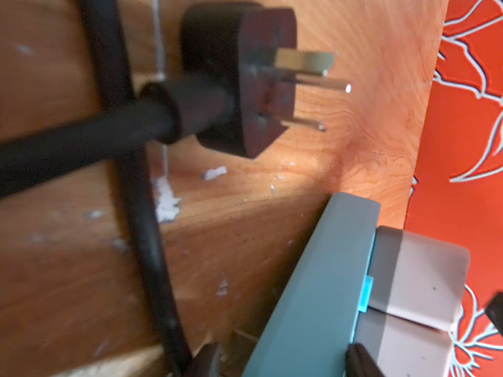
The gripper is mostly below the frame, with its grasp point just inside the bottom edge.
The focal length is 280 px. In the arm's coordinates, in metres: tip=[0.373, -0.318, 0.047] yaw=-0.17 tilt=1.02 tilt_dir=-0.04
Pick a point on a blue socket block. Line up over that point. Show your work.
Blue socket block: pixel (298, 345)
Where the gripper would land: (277, 357)
Offset right in the image ≈ 0.003 m
Offset up in the image ≈ 0.005 m
Image right, in the arm's axes = (cos(yaw), sin(yaw)) = (cos(-0.17), sin(-0.17)) = (0.986, -0.169)
Image up, in the arm's axes = (-sin(yaw), cos(yaw)) = (0.169, 0.986)
Move = offset right × image right + offset up × image up = 0.003 × (0.986, -0.169) + 0.005 × (0.169, 0.986) = (0.004, 0.004) m
Target = tip + move = (0.373, -0.318) + (0.004, 0.004) = (0.377, -0.314) m
Distance to move = √(0.004² + 0.004²) = 0.006 m
Lined up before moving (within 0.02 m)? 0.006 < 0.02, so yes
